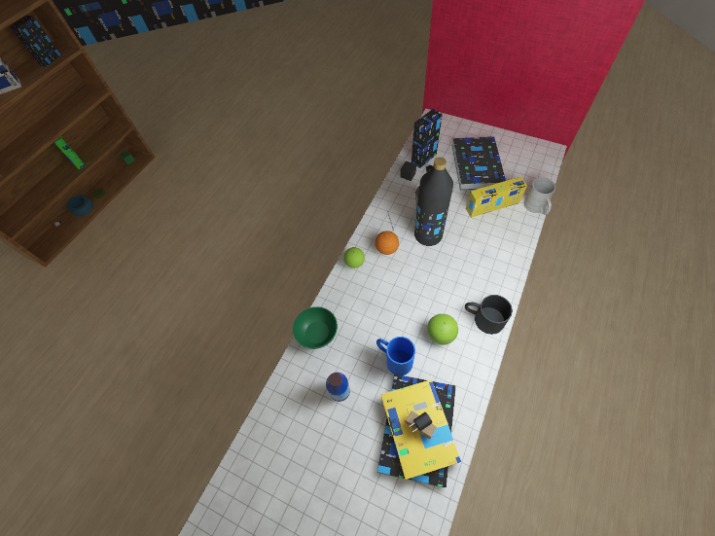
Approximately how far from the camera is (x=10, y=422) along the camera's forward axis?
1743 mm

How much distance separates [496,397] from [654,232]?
4.048ft

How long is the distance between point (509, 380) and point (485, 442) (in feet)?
0.90

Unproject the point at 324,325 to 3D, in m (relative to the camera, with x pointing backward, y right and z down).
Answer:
(-1.119, -0.089, 0.158)

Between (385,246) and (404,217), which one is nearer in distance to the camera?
(385,246)

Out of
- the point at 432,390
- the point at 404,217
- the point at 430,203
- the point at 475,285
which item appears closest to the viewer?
the point at 432,390

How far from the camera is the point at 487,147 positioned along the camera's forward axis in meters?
1.39

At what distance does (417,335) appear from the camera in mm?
1093

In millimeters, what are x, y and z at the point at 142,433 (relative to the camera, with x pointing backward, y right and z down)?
(-1686, -877, 678)

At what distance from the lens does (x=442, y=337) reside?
1.02m

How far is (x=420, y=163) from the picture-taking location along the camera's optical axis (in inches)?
54.37

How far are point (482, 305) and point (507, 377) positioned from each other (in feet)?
2.52

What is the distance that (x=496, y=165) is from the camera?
1346 mm

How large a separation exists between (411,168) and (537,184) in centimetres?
40.2

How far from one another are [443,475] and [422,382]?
20.5 cm

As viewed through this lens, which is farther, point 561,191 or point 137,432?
point 561,191

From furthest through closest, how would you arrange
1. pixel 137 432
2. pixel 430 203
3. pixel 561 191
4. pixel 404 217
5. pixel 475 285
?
pixel 561 191, pixel 137 432, pixel 404 217, pixel 475 285, pixel 430 203

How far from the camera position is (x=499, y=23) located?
3.916 feet

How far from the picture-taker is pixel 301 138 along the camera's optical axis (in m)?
2.52

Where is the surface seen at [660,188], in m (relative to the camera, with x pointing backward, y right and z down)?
(-2.162, 1.653, -0.434)

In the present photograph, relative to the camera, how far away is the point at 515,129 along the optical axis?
1454 millimetres

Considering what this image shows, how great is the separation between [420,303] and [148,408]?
131.3 cm

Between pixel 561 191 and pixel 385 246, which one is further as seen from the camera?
pixel 561 191
